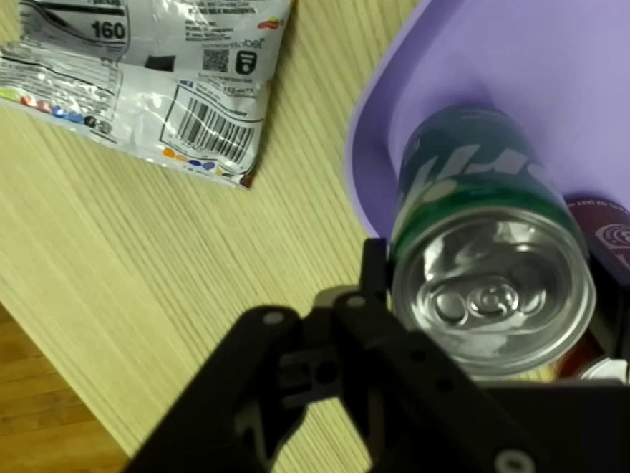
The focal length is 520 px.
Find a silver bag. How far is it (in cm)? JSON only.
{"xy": [137, 65], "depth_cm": 20.6}
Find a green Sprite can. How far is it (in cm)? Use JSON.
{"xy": [472, 173], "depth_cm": 15.2}
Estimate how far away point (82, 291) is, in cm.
31.5
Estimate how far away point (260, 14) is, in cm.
22.6
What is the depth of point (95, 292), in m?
0.314
